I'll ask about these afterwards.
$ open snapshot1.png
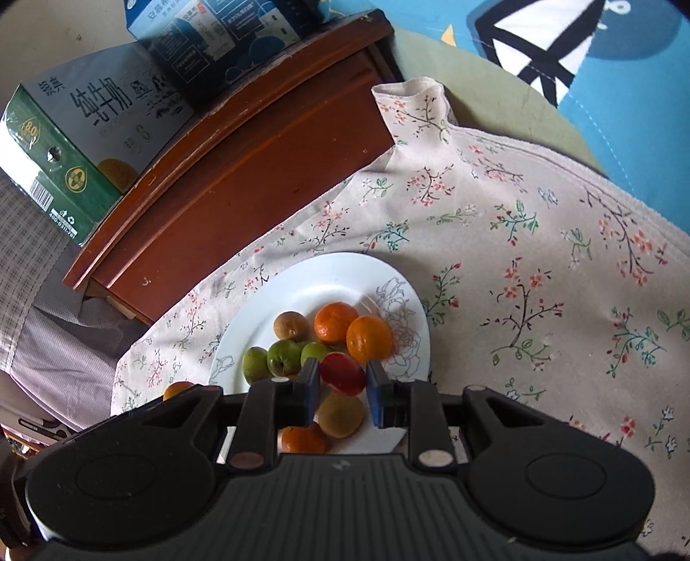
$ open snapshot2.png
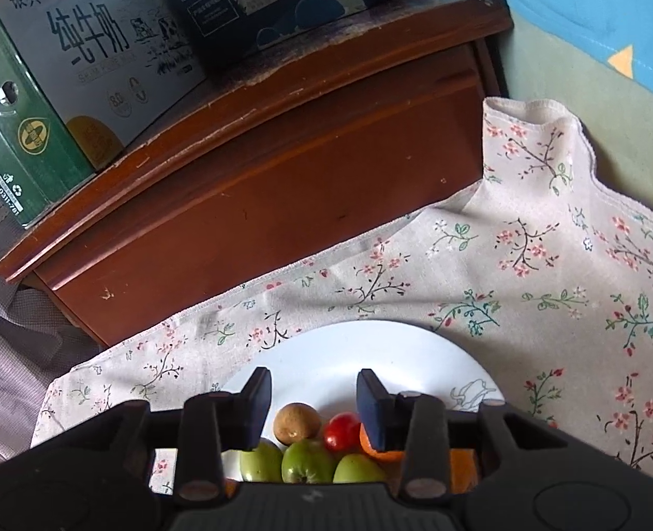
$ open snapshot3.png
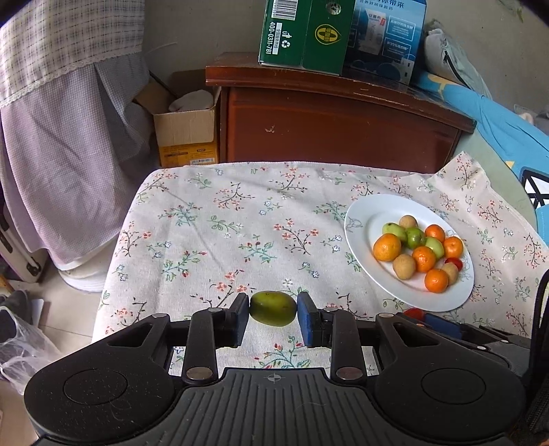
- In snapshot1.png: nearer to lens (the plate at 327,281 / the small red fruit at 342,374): the small red fruit
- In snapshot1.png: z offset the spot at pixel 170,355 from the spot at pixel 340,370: 23 centimeters
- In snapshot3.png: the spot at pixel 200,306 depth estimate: 23 centimeters
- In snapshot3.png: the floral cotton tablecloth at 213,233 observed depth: 29 centimeters
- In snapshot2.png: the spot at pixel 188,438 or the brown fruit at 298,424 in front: the spot at pixel 188,438
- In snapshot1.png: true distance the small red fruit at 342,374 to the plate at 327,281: 15 centimeters
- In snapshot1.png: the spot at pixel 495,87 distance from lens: 15 centimeters
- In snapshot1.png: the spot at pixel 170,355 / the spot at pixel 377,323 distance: 30 centimeters
